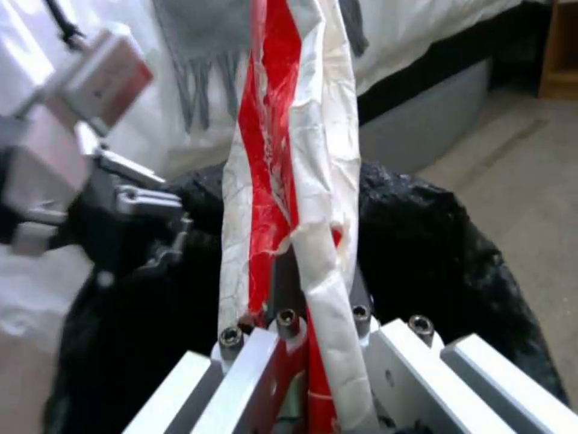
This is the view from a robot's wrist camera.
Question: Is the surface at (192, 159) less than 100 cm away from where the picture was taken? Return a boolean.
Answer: True

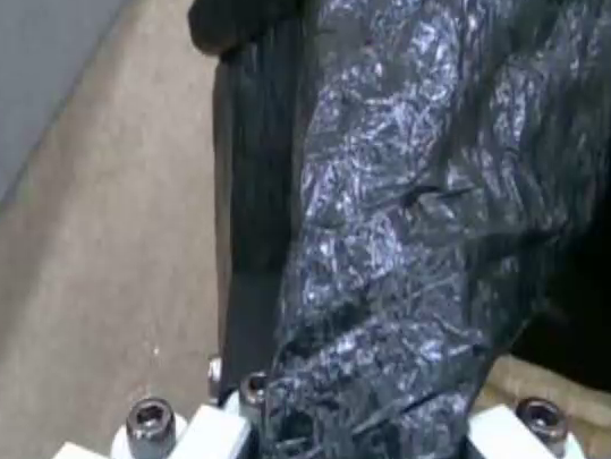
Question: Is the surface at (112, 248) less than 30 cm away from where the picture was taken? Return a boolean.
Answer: False

